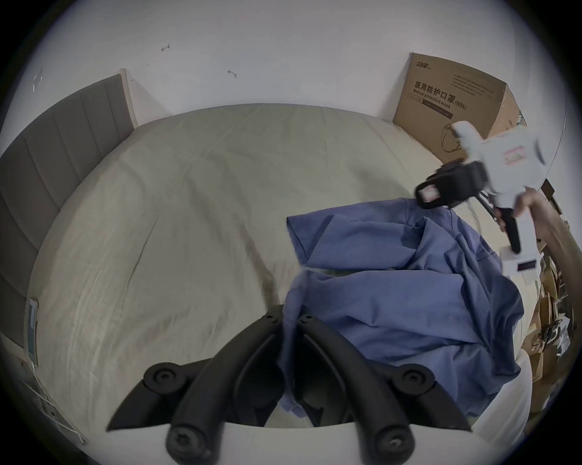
Checking point column 342, row 162 against point column 405, row 204, the farther from the camera turns out to be point column 342, row 162.
Checking point column 363, row 280 against point column 185, row 120, the farther from the camera turns out to be point column 185, row 120.
Checking point column 362, row 225 against point column 245, row 312, the farther from the camera turns out to be point column 362, row 225.
Relative to the camera, point column 441, row 265 sits at a depth of 0.172 metres.
